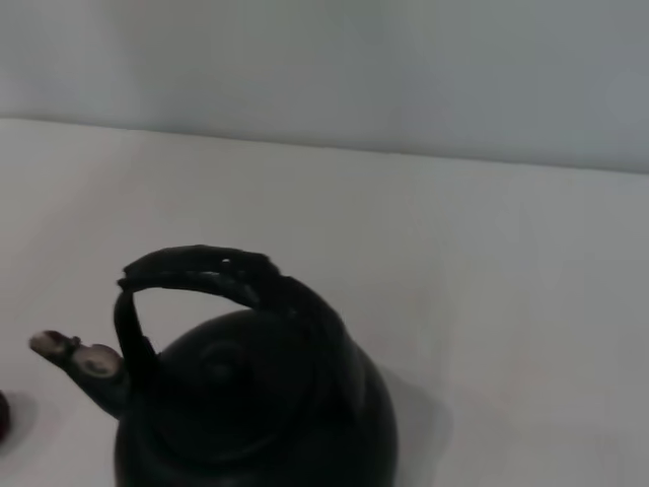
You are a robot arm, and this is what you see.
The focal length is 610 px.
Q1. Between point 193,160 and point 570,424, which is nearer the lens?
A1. Point 570,424

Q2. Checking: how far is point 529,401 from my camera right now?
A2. 34cm

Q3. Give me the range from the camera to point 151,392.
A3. 31cm

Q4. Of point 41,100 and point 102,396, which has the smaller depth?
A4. Point 102,396

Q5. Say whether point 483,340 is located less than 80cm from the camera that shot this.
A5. Yes

